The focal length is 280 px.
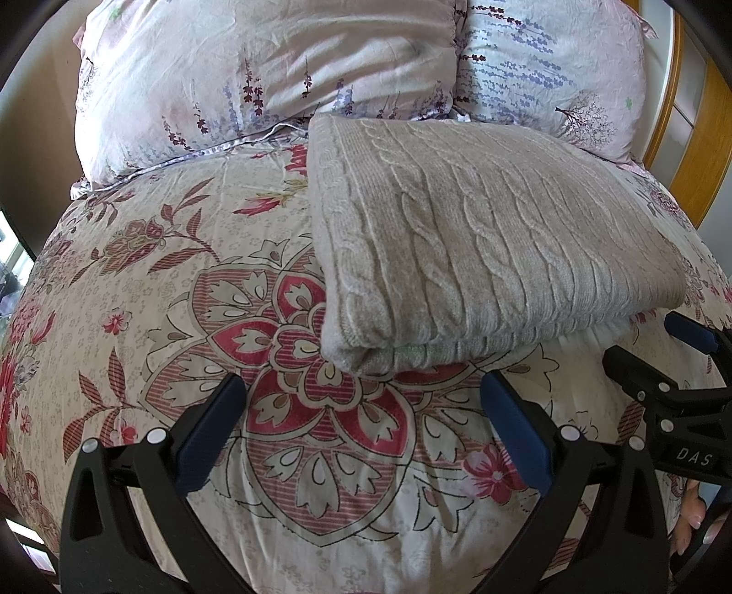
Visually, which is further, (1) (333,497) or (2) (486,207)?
(2) (486,207)

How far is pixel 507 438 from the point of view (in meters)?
0.079

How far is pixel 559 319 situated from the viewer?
101 mm

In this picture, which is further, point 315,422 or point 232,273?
point 232,273

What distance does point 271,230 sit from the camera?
171 mm

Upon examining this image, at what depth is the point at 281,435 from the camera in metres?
0.100

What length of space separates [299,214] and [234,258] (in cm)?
5.3

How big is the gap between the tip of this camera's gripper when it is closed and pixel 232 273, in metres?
0.094

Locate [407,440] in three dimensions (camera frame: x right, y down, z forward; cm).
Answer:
(1.6, 5.4, 9.8)

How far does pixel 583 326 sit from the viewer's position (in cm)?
11.9

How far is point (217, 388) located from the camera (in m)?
0.092

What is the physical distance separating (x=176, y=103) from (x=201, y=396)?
28.5cm

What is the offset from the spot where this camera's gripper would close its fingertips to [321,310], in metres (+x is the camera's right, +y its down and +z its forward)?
(-0.020, -0.030, 0.005)

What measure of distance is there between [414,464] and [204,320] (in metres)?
0.122

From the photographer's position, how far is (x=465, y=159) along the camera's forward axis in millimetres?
121

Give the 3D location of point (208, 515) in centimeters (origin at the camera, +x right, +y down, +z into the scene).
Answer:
(-6.4, 8.9, 7.7)

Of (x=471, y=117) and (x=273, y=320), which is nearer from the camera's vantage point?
(x=273, y=320)

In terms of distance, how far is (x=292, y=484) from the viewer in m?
0.088

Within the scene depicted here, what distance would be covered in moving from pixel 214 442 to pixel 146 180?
13.07 inches

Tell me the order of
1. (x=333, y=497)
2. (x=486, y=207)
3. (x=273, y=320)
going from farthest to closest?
(x=273, y=320) > (x=486, y=207) > (x=333, y=497)

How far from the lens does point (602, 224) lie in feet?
0.385

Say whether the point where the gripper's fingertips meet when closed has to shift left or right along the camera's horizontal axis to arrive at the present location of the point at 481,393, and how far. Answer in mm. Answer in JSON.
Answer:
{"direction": "right", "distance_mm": 48}

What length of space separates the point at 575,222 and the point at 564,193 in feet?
0.080

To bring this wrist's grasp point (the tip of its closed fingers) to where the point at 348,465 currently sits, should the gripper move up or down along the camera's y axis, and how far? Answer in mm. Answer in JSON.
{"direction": "down", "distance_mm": 27}

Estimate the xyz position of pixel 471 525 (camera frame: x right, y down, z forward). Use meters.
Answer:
(0.040, 0.085, 0.076)

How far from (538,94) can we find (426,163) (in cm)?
32.8

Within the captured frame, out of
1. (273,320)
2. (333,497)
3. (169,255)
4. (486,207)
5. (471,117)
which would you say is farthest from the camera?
(471,117)
